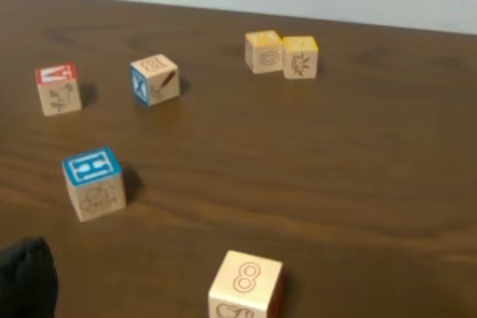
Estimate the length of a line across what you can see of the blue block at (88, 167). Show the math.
True size ≈ 3.0 cm
Edges: (67, 173), (116, 160)
Apparent size = sqrt((116 - 67)^2 + (173 - 160)^2) = 51 px
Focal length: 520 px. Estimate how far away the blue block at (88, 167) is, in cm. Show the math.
Distance = focal length * true size / apparent size = 520 * 3.0 / 51 = 30.6 cm
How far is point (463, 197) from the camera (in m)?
0.36
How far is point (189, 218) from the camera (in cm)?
33.4
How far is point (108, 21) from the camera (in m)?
0.58
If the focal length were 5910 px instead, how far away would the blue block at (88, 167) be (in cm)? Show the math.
Distance = focal length * true size / apparent size = 5910 * 3.0 / 51 = 347.6 cm
